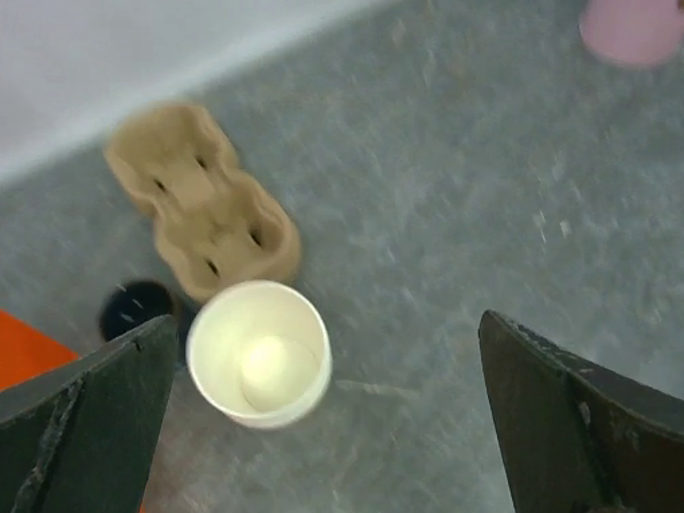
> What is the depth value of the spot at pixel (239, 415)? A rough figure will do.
Roughly 314 millimeters.
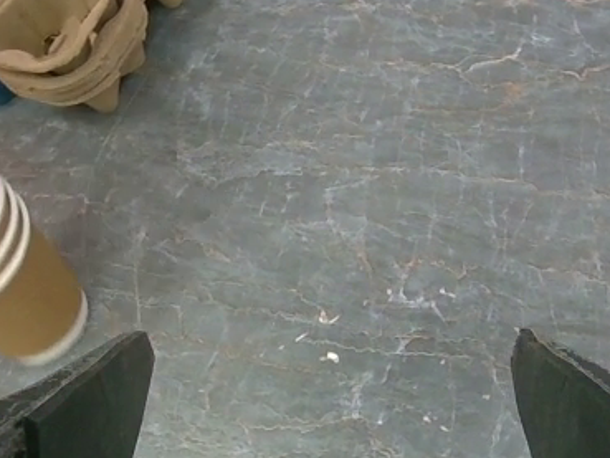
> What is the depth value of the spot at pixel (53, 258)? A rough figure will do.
Roughly 386 millimeters.
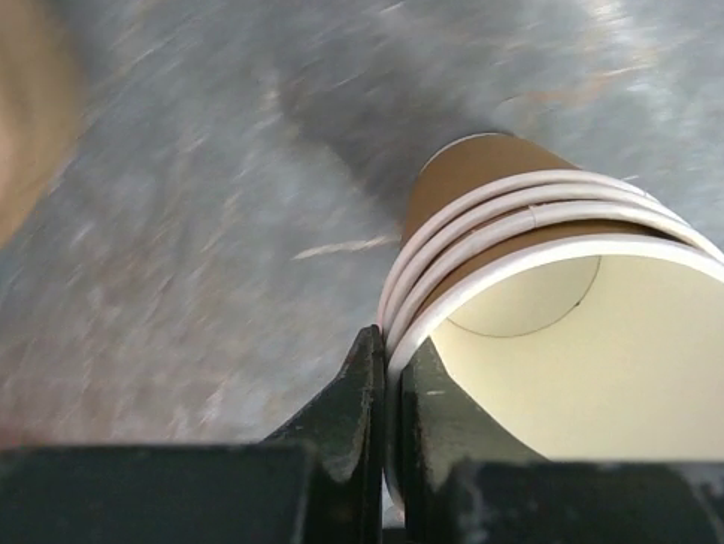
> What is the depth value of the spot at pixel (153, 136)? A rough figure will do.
Roughly 220 millimeters.
